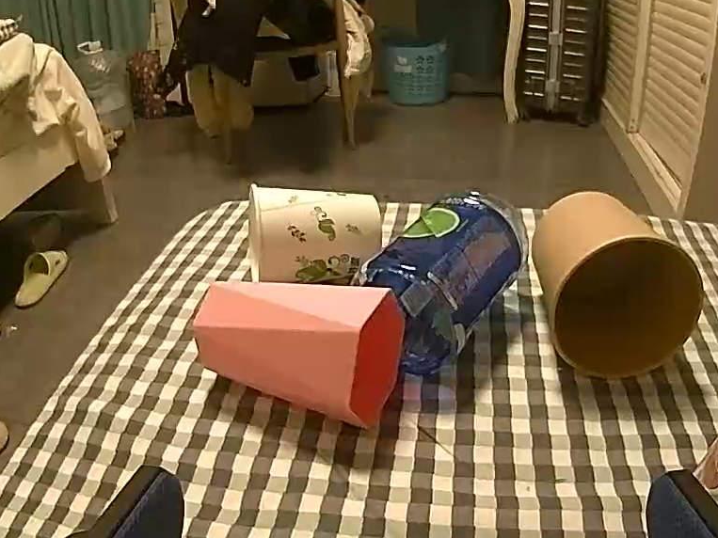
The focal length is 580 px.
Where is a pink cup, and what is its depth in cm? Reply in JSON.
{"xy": [304, 349], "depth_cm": 25.8}
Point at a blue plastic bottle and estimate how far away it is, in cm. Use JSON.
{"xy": [450, 278], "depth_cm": 28.7}
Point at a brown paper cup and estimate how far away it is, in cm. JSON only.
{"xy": [619, 283], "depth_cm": 33.4}
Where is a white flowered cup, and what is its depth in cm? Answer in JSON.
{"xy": [318, 236], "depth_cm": 35.0}
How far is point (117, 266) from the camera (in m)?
1.41
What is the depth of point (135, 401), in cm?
28.8
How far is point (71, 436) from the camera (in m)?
0.27
